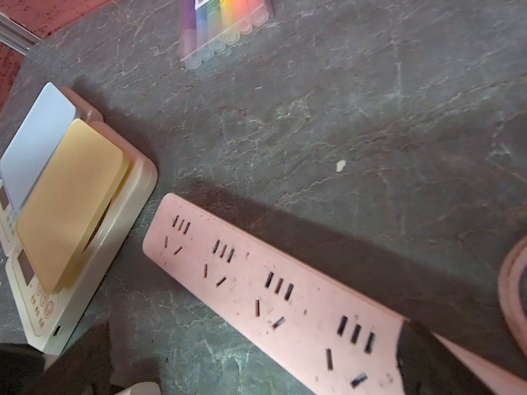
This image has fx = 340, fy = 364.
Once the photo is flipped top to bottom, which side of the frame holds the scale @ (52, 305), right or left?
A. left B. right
A. left

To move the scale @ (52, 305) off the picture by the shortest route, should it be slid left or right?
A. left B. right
A. left

